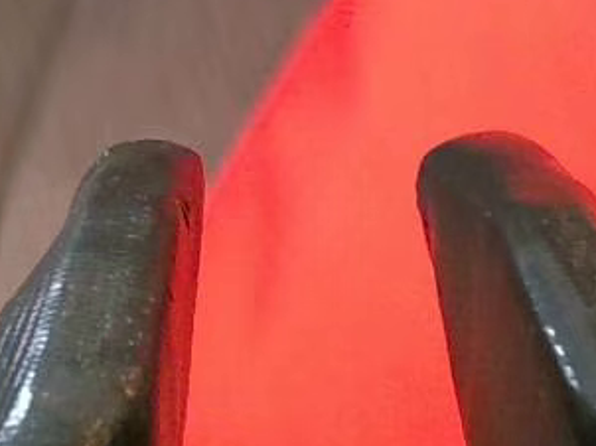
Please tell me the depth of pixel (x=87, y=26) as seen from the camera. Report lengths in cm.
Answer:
It's roughly 45.9 centimetres from the lens.
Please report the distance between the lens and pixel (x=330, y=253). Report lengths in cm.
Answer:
25.3 centimetres or so.
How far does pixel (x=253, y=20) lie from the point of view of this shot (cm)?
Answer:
42.1 centimetres, roughly.
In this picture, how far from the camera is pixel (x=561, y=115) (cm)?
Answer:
Its depth is about 24.2 centimetres.
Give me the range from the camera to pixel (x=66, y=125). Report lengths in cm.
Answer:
About 42.3 centimetres.
